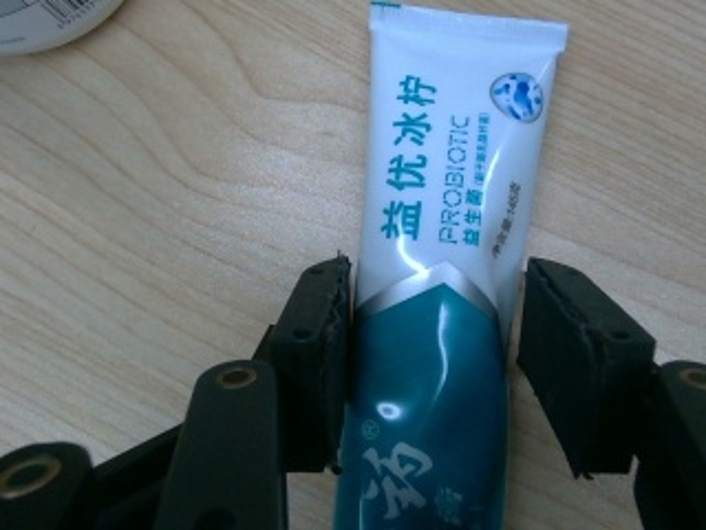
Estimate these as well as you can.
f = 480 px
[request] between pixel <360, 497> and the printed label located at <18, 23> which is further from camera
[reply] printed label located at <18, 23>
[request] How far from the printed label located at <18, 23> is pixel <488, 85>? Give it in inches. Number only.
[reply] 4
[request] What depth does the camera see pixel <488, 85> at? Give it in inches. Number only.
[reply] 4
